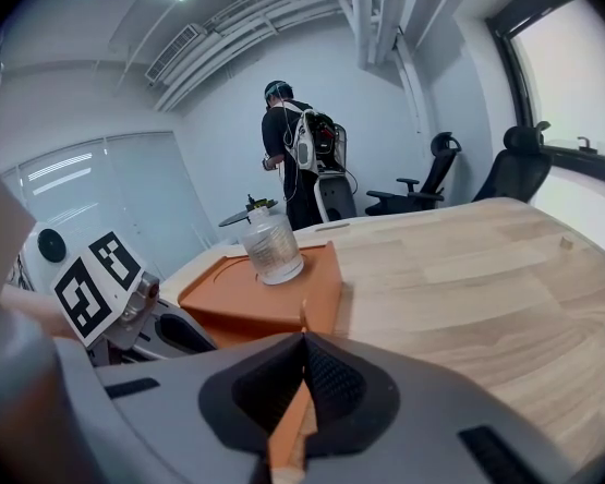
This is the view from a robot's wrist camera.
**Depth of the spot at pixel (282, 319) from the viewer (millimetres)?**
About 149 mm.

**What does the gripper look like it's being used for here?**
It seems to be getting ready to handle the clear bottle on the orange stand.

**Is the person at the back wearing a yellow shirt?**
No, the shirt is black.

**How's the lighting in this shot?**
Bright indoor lighting

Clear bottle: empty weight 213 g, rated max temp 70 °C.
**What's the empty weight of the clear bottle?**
213 g

